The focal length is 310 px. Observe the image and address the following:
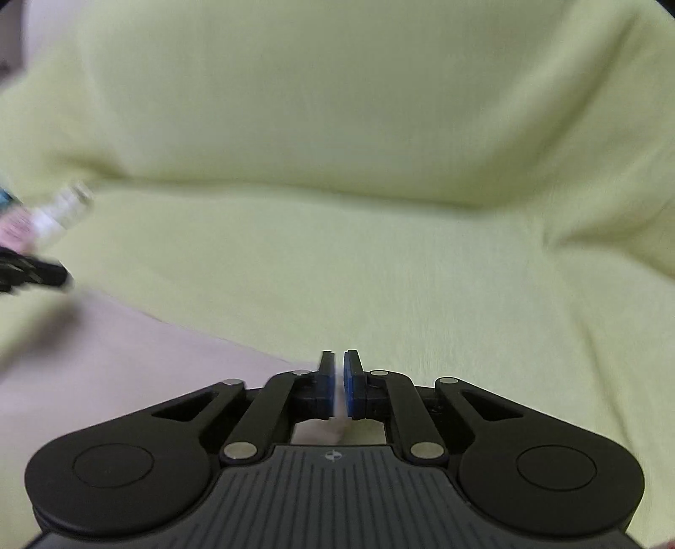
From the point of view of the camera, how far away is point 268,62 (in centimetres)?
34.6

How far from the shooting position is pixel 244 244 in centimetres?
31.6

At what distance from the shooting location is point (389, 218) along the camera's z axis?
0.368m

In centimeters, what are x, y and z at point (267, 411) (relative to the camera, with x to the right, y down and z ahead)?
(-1.7, 3.1, 7.3)

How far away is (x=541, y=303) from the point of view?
26.4 centimetres

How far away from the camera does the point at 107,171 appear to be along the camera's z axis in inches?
20.28

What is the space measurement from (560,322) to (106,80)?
795 mm

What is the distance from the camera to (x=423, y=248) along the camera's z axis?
0.323m

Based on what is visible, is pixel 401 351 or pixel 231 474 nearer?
pixel 231 474

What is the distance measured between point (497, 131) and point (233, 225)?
358 mm

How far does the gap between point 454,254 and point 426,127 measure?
0.583 ft

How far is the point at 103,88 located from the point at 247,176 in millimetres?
387

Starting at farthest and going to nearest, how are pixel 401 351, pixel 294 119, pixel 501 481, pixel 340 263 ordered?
pixel 294 119 → pixel 340 263 → pixel 401 351 → pixel 501 481

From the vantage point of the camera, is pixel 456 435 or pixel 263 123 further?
pixel 263 123

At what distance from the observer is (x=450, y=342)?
0.744 ft

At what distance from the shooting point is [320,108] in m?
0.375

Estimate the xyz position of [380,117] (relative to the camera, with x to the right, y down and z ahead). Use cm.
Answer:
(5.9, -21.9, 36.7)

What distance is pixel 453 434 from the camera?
69 millimetres

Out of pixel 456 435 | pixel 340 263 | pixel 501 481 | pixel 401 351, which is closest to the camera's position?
pixel 501 481

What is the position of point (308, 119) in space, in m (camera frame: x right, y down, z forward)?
(-0.037, -0.226, 0.387)

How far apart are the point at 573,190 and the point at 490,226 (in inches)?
5.87

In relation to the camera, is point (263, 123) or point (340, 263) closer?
point (340, 263)

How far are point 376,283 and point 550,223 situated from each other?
0.301m
